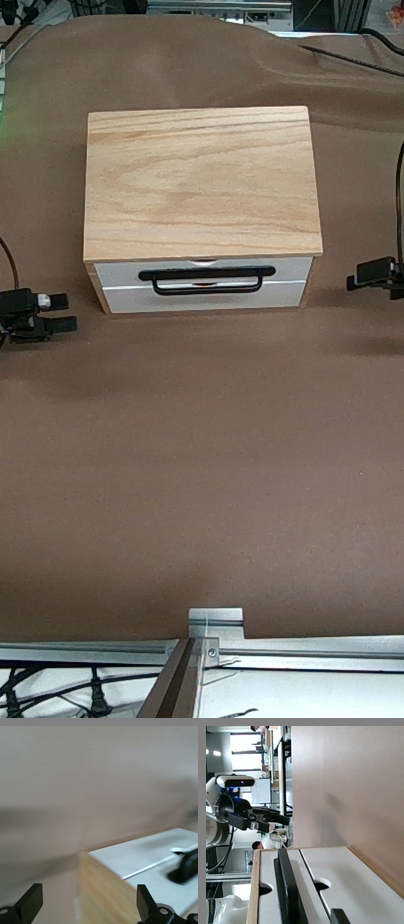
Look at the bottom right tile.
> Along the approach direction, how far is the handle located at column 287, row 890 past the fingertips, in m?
About 0.093 m, forward only.
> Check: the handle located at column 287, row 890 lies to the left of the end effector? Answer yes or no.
no
